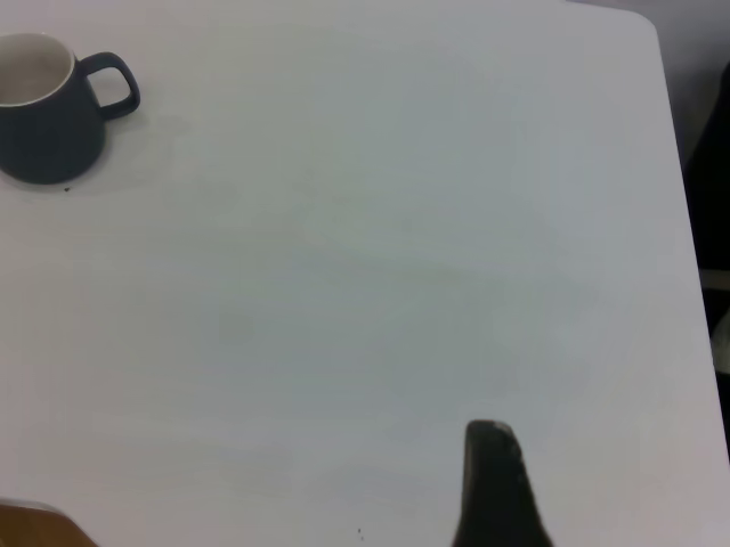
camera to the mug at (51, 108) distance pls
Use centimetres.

49.2 cm

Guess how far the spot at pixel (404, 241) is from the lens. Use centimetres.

55.8 cm

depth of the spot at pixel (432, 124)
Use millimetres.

622 mm

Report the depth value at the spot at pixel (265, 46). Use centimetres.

65.3 cm

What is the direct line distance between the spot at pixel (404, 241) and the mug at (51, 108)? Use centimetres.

27.5 cm

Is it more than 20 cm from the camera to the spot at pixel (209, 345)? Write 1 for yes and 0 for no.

1

